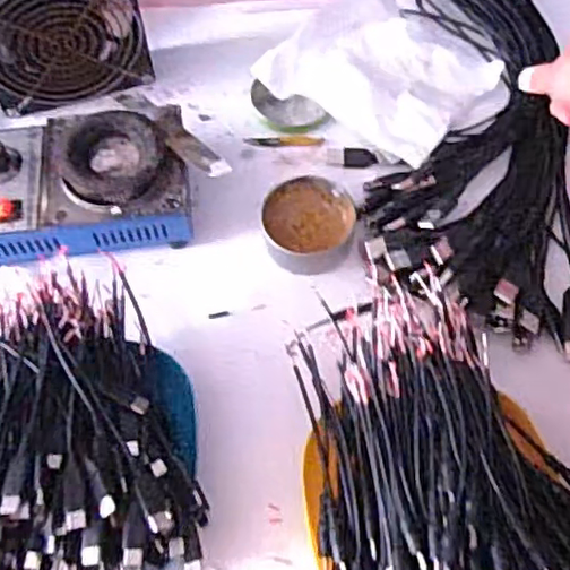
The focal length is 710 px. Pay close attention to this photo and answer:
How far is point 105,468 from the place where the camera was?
0.366m

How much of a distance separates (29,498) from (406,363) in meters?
0.202

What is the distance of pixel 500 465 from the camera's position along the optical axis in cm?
36.6

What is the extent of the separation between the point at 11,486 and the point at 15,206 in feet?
0.650

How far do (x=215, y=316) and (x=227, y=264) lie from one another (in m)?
0.044

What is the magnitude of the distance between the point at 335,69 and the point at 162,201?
0.180m

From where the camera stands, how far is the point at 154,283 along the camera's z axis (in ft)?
1.612

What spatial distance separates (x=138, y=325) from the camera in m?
0.436

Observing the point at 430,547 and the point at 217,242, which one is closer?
the point at 430,547

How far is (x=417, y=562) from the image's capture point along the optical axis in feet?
1.138

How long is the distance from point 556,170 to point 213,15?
313 mm

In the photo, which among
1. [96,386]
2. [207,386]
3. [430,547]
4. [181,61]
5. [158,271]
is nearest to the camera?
[430,547]

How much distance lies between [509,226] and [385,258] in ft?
0.330

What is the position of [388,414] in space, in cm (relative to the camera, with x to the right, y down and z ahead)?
(5.7, 6.9, 39.2)

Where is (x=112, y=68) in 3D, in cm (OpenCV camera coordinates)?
(-13.4, -16.9, 54.7)

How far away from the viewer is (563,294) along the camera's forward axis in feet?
1.556

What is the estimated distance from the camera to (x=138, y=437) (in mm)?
385

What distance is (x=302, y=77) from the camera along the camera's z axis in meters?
0.547

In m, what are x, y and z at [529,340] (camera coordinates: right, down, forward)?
(0.155, 0.035, 0.449)

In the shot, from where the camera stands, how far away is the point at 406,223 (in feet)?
1.577

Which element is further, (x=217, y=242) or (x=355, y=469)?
(x=217, y=242)

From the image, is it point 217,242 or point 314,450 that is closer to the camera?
point 314,450

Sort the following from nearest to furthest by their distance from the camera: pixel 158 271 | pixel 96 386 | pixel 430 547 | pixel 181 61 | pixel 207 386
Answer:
pixel 430 547
pixel 96 386
pixel 207 386
pixel 158 271
pixel 181 61
